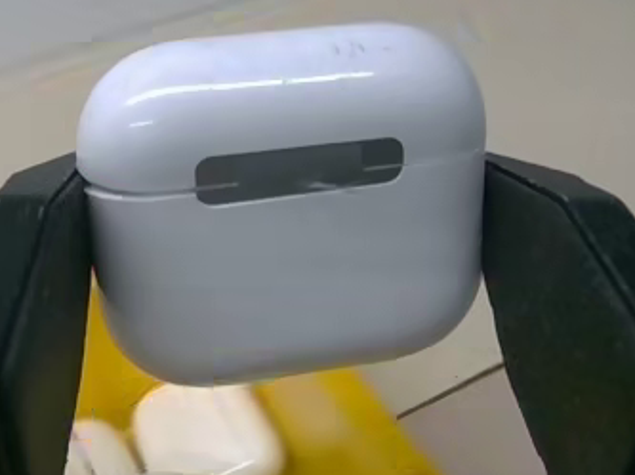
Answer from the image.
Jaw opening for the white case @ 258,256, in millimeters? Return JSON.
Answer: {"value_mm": 47}
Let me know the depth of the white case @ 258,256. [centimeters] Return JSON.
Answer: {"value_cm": 9.0}
